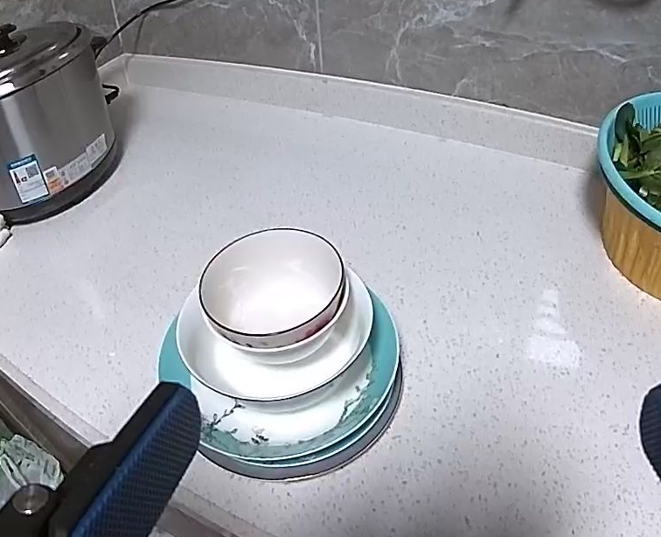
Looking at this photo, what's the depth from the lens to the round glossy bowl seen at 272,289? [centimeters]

approx. 44.9cm

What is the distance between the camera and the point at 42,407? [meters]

approx. 0.497m

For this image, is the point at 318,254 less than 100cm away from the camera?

yes

